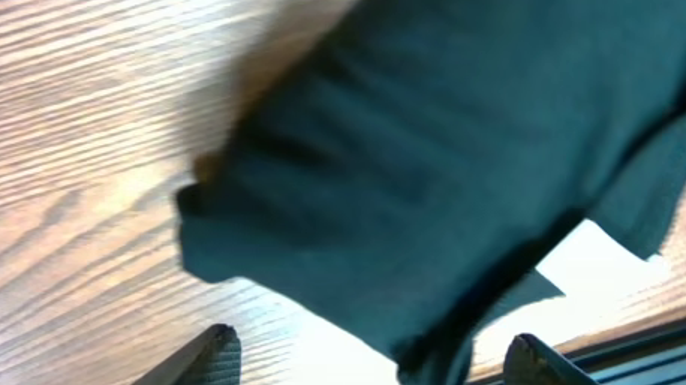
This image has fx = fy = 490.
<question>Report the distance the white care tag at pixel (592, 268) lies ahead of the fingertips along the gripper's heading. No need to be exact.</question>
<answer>Roughly 159 mm</answer>
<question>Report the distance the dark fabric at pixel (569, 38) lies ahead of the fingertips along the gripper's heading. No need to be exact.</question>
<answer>Roughly 124 mm</answer>
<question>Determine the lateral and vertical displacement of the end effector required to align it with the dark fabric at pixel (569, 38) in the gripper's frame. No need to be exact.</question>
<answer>Right: 77 mm and up: 38 mm</answer>
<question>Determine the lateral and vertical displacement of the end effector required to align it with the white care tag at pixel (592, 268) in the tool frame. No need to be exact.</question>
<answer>Right: 126 mm and down: 98 mm</answer>
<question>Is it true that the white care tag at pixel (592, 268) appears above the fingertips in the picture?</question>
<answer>Yes</answer>
